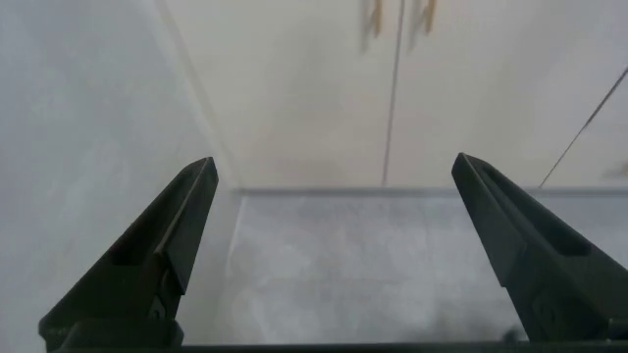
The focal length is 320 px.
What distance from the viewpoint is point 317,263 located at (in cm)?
87.4

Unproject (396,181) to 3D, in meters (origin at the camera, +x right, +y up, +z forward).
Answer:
(0.227, -0.003, 0.850)

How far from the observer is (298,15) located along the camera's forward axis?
20.44 inches

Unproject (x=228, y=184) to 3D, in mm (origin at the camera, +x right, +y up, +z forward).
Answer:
(-233, -12, 893)

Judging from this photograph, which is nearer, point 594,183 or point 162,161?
point 162,161

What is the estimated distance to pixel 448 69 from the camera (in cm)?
58.5

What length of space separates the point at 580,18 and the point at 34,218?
814 millimetres

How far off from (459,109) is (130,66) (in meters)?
0.610

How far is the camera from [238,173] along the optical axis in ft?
2.823

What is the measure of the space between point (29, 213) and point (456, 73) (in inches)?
26.52

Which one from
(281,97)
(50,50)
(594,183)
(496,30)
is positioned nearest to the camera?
(50,50)

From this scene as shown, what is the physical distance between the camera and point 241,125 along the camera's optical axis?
0.722 metres

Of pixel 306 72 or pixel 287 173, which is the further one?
pixel 287 173

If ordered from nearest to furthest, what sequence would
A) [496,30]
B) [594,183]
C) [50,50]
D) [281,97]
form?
1. [50,50]
2. [496,30]
3. [281,97]
4. [594,183]

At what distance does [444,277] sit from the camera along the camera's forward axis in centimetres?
82.2

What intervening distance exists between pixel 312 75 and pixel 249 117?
17.7 cm

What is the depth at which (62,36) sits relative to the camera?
0.379m

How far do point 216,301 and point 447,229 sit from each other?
2.154 ft

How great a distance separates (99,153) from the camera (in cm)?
44.5

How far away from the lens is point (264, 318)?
0.802 metres

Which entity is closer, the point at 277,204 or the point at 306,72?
the point at 306,72

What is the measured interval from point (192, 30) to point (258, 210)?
560 mm

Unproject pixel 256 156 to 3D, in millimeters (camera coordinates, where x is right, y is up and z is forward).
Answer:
(-138, 61, 802)
